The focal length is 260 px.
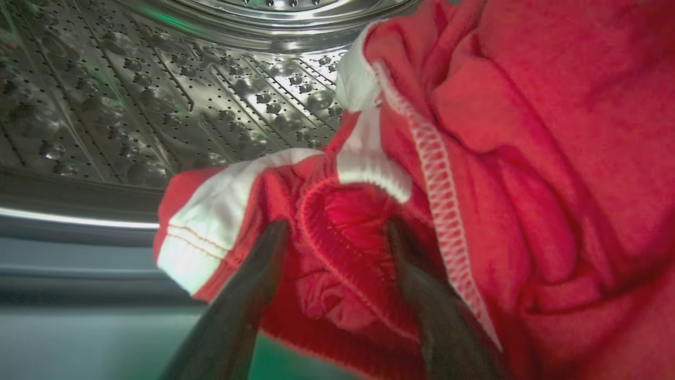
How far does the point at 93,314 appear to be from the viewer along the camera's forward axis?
0.092m

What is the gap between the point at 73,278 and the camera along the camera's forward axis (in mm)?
96

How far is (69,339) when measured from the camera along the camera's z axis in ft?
0.285

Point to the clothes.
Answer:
(527, 158)

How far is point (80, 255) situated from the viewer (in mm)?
101

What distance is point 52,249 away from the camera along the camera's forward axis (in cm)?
9.7
